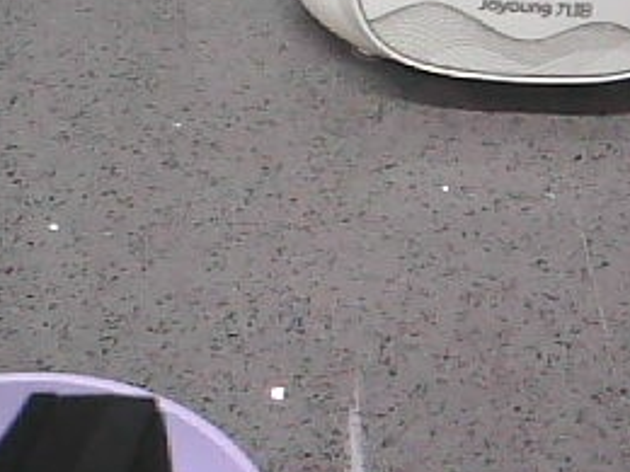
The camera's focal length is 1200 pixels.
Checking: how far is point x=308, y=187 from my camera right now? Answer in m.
roughly 0.461 m

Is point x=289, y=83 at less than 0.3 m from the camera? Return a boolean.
false

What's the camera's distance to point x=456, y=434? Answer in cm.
roughly 37.2 cm

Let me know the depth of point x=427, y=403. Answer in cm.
roughly 38.2 cm

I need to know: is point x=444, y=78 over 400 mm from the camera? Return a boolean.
true

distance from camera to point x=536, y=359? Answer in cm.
roughly 39.6 cm

